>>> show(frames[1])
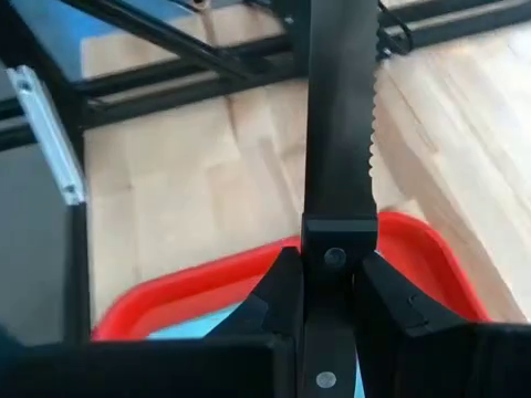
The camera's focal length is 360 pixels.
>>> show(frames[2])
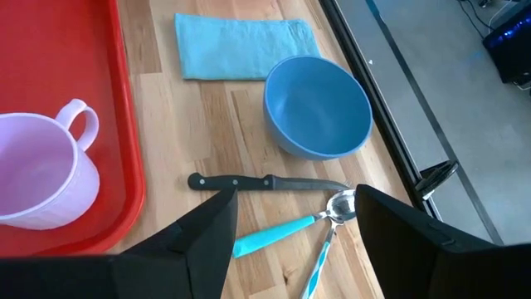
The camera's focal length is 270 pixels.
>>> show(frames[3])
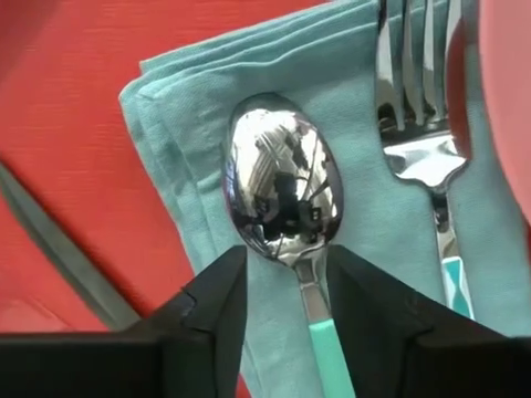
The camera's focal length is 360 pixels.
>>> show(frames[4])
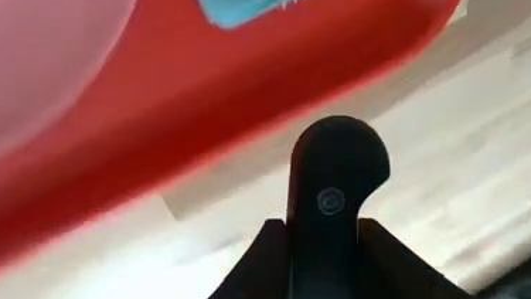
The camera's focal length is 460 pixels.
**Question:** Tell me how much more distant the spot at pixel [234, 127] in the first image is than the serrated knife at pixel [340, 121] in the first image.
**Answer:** 14.5in farther.

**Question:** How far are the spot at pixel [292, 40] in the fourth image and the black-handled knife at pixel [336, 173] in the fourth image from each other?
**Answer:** It's about 6.7in.

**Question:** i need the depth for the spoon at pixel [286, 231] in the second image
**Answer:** 12.9in.

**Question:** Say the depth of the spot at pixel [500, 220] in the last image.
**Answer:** The camera is 18.6in from the spot at pixel [500, 220] in the last image.

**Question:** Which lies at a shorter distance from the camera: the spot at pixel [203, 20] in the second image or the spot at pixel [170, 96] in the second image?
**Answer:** The spot at pixel [170, 96] in the second image is closest.

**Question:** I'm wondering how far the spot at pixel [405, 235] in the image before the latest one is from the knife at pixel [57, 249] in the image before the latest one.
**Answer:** Roughly 5.3in in a straight line.

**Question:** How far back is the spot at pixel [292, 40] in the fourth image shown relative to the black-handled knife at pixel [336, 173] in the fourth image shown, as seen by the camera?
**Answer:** That's about 6.2in.

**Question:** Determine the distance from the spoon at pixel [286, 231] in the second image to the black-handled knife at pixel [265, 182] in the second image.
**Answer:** 2.6in or so.

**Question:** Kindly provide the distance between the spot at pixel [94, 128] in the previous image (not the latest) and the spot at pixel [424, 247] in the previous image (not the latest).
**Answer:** About 5.0in.

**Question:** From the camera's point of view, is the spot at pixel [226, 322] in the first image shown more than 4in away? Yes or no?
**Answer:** no

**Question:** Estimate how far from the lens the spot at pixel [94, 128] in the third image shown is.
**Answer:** It's roughly 5.2in from the lens.

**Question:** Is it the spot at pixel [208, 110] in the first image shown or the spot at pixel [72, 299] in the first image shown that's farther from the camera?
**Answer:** the spot at pixel [208, 110] in the first image shown

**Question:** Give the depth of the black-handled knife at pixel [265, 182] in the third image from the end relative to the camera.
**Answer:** 13.5in from the camera.

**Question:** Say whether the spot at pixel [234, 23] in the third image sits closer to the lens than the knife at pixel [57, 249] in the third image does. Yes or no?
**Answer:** yes

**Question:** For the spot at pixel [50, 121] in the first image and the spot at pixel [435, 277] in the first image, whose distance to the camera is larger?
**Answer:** The more distant is the spot at pixel [50, 121] in the first image.

